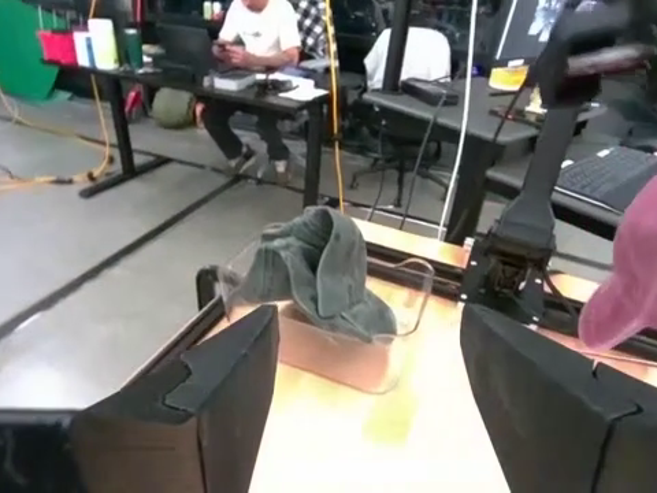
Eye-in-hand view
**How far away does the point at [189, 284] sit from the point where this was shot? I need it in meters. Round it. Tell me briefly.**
It's roughly 2.2 metres from the lens.

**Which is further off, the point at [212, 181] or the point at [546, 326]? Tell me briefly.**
The more distant is the point at [212, 181].

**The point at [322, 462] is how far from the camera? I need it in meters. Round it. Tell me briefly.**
0.5 metres from the camera.

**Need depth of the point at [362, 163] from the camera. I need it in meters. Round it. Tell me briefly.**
Close to 3.6 metres.

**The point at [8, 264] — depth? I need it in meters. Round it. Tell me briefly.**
Maybe 2.2 metres.

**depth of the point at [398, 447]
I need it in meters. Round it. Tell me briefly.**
It's 0.5 metres away.

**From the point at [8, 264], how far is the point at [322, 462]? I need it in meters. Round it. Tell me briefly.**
It comes to 2.4 metres.

